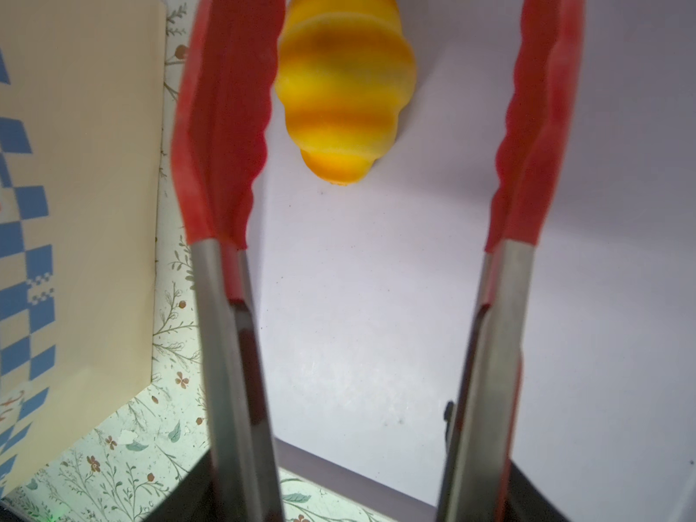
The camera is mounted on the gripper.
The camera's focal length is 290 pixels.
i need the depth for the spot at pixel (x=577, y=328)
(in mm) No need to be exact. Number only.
147
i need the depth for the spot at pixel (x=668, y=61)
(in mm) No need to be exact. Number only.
117
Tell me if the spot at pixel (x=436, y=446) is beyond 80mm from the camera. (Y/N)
Y
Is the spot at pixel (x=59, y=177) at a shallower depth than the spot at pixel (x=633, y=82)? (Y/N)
N
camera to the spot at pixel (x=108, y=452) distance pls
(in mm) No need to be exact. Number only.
310
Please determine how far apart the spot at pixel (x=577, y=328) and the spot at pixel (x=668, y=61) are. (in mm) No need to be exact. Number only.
117
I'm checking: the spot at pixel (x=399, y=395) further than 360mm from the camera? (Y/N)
N
